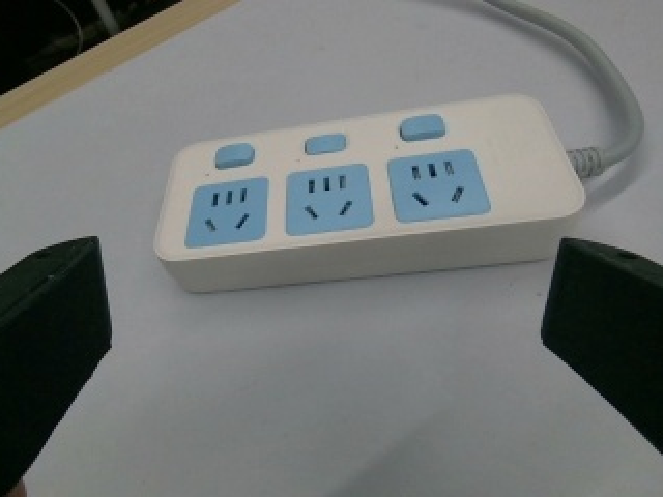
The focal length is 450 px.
### How much distance lies between the power strip at column 371, row 191 and pixel column 635, row 353, point to point? Roughly is fine.
approx. 11 centimetres

### The power strip at column 371, row 191 is it farther from camera than pixel column 649, row 297?
yes

### I need the actual distance from pixel column 649, row 297 to pixel column 496, row 164, not the on-screen one. Roughly is fine.
approx. 11 centimetres

### Pixel column 583, row 96 closer than pixel column 249, row 98?
yes

### Give the depth of pixel column 593, row 249 relative to the camera. Roughly is fine.
approx. 9 centimetres

### How much distance separates the camera from pixel column 635, row 353? Roughly is fine.
approx. 8 centimetres

### Find the real distance, not the image one, between pixel column 249, row 98 and pixel column 593, row 249. Roughly is fine.
approx. 23 centimetres

### Given pixel column 208, row 38 and pixel column 496, row 164, return the one farther from the camera.
pixel column 208, row 38

